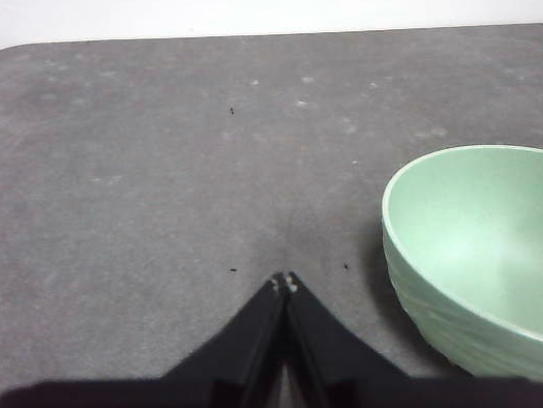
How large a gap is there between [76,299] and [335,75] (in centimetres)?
42.8

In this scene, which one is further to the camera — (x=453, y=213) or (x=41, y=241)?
(x=41, y=241)

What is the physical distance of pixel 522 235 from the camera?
28.9 centimetres

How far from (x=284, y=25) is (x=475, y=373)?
657mm

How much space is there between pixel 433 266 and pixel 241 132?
254 mm

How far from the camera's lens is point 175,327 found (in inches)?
10.73

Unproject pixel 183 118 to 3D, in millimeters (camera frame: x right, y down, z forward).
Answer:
(-93, -91, 500)

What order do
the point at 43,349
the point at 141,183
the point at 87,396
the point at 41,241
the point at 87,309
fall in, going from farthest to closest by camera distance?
the point at 141,183 > the point at 41,241 > the point at 87,309 > the point at 43,349 > the point at 87,396

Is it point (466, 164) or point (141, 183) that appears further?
point (141, 183)

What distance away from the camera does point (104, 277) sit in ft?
1.008

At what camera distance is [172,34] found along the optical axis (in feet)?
2.439

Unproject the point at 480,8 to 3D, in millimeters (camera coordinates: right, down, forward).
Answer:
(342, -319, 757)

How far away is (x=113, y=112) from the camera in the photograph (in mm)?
515

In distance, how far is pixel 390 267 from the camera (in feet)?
0.748

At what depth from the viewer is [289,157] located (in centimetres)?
42.7

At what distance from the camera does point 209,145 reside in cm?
44.8

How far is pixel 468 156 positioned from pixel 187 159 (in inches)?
9.59
